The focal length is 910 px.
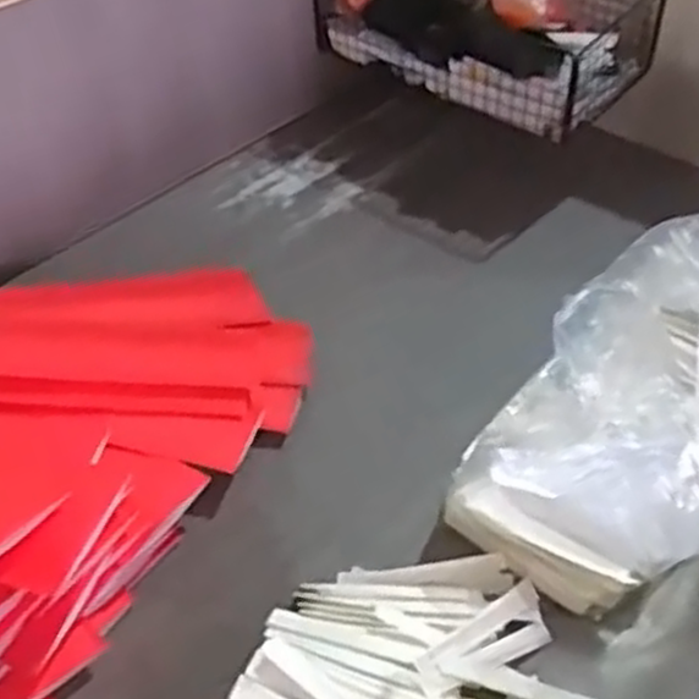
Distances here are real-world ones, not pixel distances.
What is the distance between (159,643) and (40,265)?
0.354m

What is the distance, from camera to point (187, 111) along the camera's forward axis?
2.525ft

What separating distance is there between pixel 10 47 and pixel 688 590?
1.813 ft

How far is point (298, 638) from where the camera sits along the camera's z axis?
18.14 inches

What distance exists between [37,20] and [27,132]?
0.078m

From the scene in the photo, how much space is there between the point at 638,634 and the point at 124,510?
0.949 feet

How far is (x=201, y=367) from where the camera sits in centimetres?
60.4

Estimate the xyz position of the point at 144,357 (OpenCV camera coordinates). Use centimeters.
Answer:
(-13.6, 0.5, 60.7)

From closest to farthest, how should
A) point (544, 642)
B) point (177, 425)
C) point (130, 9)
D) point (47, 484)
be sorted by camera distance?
point (47, 484) < point (544, 642) < point (177, 425) < point (130, 9)

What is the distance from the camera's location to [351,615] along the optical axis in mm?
487

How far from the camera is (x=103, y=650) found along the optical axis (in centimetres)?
48.1

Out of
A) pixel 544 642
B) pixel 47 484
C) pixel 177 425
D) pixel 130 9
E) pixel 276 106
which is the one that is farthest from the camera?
pixel 276 106

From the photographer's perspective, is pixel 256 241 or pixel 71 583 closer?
pixel 71 583

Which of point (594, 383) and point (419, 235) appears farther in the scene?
point (419, 235)

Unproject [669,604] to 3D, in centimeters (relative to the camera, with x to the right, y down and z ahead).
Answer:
(18.0, 14.4, 51.6)

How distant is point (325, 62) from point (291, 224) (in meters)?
0.207

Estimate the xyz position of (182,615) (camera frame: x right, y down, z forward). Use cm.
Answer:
(-9.3, 14.8, 50.5)

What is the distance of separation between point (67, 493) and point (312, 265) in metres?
0.346

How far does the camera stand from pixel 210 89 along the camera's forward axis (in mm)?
780

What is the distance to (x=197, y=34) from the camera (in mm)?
741

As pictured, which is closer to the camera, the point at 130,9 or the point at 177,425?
the point at 177,425

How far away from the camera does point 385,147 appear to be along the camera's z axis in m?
0.859

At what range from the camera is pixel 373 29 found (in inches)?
31.71
